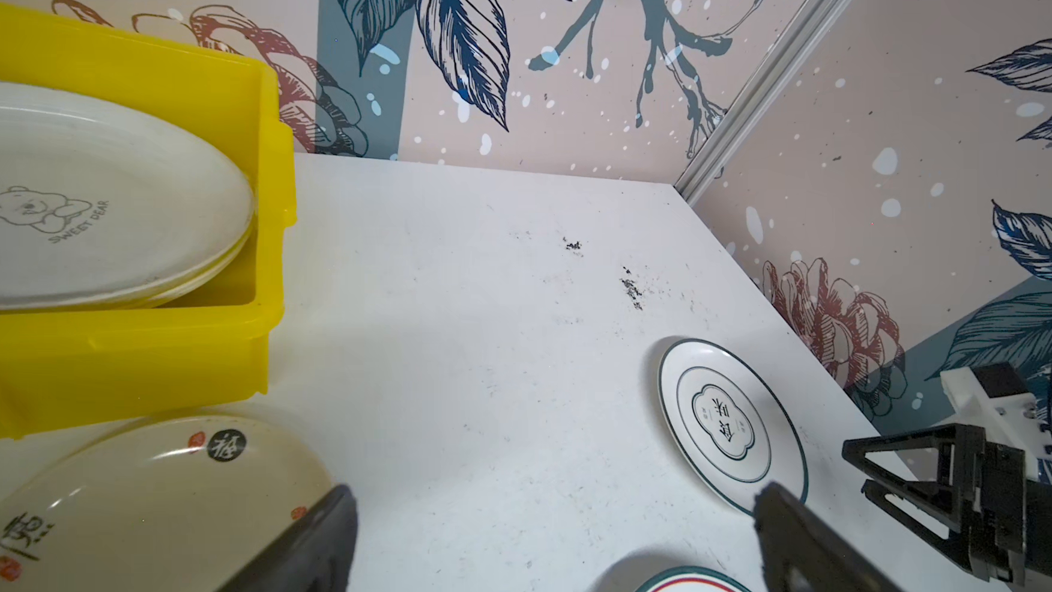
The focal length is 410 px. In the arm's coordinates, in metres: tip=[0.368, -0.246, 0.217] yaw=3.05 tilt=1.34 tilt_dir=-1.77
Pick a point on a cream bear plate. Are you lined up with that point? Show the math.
Cream bear plate: at (118, 206)
Spot straight below the gripper: below the picture
Gap right in the picture ≈ -0.236 m
Gap up in the picture ≈ 0.188 m
Picture right, in the arm's axes = (cos(yaw), sin(yaw)) = (cos(3.05), sin(3.05)) = (-0.996, 0.091)
Picture up, in the arm's axes = (-sin(yaw), cos(yaw)) = (-0.091, -0.996)
Move = gap right · picture right + gap up · picture up = -0.236 · (-0.996, 0.091) + 0.188 · (-0.091, -0.996) = (0.218, -0.209) m
Goal = tip + move = (0.368, -0.246) + (0.218, -0.209) = (0.586, -0.455) m
Distance to move = √(0.218² + (-0.209)²) = 0.302 m
Lined up (within 0.02 m)? 0.302 ≥ 0.02, so no
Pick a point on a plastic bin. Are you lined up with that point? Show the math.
Plastic bin: at (82, 366)
Spot straight below the gripper: below the picture
Gap right in the picture ≈ -0.175 m
Gap up in the picture ≈ 0.078 m
Picture right, in the arm's axes = (cos(yaw), sin(yaw)) = (cos(3.05), sin(3.05)) = (-0.996, 0.091)
Picture up, in the arm's axes = (-sin(yaw), cos(yaw)) = (-0.091, -0.996)
Move = gap right · picture right + gap up · picture up = -0.175 · (-0.996, 0.091) + 0.078 · (-0.091, -0.996) = (0.167, -0.094) m
Goal = tip + move = (0.368, -0.246) + (0.167, -0.094) = (0.535, -0.340) m
Distance to move = √(0.167² + (-0.094)²) = 0.192 m
Lined up (within 0.02 m)? 0.192 ≥ 0.02, so no
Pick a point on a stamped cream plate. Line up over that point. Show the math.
Stamped cream plate: at (726, 416)
Spot straight below the gripper: below the picture
Gap right in the picture ≈ 0.301 m
Gap up in the picture ≈ 0.197 m
Picture right, in the arm's axes = (cos(yaw), sin(yaw)) = (cos(3.05), sin(3.05)) = (-0.996, 0.091)
Picture up, in the arm's axes = (-sin(yaw), cos(yaw)) = (-0.091, -0.996)
Move = gap right · picture right + gap up · picture up = 0.301 · (-0.996, 0.091) + 0.197 · (-0.091, -0.996) = (-0.318, -0.169) m
Goal = tip + move = (0.368, -0.246) + (-0.318, -0.169) = (0.050, -0.415) m
Distance to move = √((-0.318)² + (-0.169)²) = 0.360 m
Lined up to begin with (within 0.02 m)? 0.360 ≥ 0.02, so no
